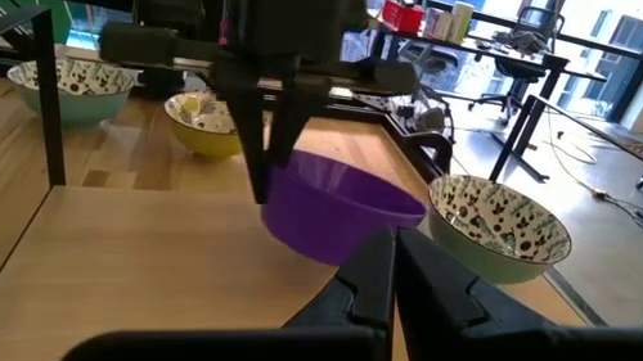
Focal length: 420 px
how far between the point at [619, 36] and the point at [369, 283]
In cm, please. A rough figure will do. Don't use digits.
Four hundred forty-six centimetres.
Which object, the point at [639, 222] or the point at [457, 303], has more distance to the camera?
The point at [639, 222].
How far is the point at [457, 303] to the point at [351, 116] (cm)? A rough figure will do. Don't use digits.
Sixty-seven centimetres.
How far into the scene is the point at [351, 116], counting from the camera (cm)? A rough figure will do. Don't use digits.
Seventy-two centimetres.
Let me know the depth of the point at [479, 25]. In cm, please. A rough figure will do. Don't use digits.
Three hundred thirty-three centimetres.
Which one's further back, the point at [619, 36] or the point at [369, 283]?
The point at [619, 36].
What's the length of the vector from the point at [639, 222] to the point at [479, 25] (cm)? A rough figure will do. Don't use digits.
One hundred ninety-three centimetres.
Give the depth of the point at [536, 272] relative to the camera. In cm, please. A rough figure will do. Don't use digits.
Twenty-nine centimetres.
